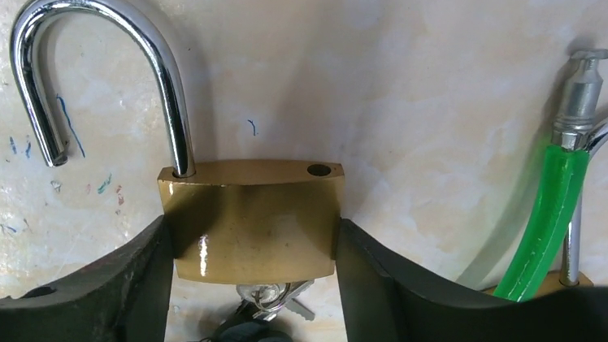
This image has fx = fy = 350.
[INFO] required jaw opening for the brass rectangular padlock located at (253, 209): 7cm.
